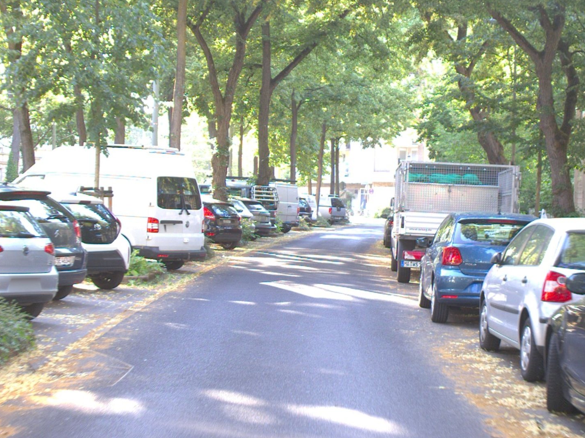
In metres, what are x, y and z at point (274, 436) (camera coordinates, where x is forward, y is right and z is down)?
(9.29, -0.12, 1.44)

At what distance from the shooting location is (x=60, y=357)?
45.3 ft

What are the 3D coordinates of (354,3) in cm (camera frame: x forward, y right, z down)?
(4829, 214, -742)

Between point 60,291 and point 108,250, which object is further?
point 108,250

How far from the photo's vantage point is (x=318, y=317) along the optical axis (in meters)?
18.8

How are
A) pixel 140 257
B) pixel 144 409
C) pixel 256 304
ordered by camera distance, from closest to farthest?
pixel 144 409
pixel 256 304
pixel 140 257

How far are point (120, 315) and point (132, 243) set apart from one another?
364 centimetres

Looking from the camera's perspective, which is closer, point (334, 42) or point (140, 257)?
point (140, 257)

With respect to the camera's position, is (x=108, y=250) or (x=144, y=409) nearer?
(x=144, y=409)

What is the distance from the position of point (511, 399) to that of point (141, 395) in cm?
300

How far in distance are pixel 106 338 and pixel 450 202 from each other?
1304cm

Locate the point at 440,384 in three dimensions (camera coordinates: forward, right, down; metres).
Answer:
(12.14, 1.28, 1.42)

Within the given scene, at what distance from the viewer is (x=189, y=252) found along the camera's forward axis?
2748 centimetres

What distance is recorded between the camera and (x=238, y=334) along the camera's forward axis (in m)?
16.2

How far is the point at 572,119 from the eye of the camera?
137 ft

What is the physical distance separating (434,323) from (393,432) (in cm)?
884

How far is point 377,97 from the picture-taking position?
6641cm

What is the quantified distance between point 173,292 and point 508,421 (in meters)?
13.0

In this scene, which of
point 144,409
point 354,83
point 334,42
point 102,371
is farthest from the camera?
point 354,83

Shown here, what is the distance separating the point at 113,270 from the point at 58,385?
381 inches

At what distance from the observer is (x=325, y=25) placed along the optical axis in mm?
54192

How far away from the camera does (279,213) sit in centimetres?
4926

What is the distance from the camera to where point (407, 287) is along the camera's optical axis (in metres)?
25.2
